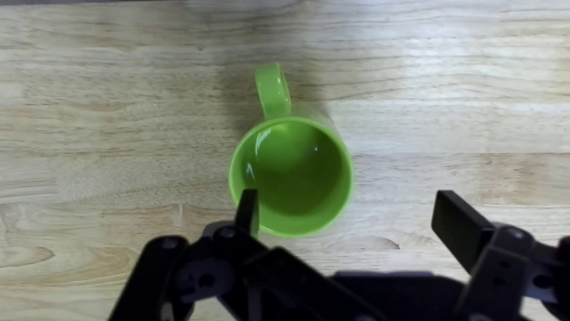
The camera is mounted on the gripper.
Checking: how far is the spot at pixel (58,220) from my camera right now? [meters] 0.346 m
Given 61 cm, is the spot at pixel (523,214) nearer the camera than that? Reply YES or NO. YES
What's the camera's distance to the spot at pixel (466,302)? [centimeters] 7.5 cm
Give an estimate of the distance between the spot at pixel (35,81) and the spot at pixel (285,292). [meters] 0.342 m
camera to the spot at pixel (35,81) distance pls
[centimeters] 30.5 cm
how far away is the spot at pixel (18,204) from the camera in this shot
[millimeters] 343 mm
